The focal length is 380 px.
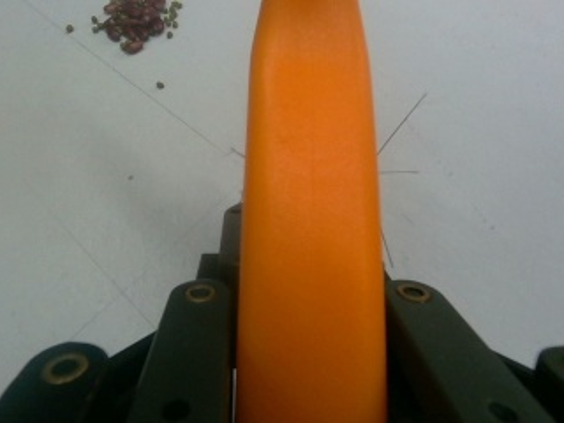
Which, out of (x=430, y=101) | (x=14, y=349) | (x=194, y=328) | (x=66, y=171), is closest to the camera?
(x=194, y=328)

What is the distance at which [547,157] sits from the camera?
0.219m

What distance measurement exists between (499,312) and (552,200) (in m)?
0.070

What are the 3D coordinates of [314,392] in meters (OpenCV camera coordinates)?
(0.005, 0.029, 0.063)

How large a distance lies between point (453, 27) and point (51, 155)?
27.5 centimetres

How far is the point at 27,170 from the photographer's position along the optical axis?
0.216 metres

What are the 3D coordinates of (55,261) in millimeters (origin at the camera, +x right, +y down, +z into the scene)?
(-119, 26, 190)

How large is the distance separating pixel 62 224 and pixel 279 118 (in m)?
0.176

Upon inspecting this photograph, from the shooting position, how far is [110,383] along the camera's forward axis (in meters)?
0.062

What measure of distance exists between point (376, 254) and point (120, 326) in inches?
5.88

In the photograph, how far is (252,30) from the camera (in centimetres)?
26.8

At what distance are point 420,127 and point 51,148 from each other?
0.221 meters

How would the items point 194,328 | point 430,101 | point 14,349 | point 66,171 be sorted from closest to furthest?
point 194,328, point 14,349, point 66,171, point 430,101

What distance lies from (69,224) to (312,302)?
0.181 meters

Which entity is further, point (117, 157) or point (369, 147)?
point (117, 157)

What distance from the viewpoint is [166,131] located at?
22.9 cm

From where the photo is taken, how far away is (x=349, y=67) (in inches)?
3.05

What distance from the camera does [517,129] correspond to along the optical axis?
0.228 metres

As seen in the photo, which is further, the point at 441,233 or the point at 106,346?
the point at 441,233

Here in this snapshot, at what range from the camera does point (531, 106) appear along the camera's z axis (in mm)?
235

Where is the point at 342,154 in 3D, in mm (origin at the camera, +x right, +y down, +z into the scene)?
(11, -11, 73)

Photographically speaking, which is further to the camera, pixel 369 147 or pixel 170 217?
pixel 170 217

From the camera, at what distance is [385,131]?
228mm
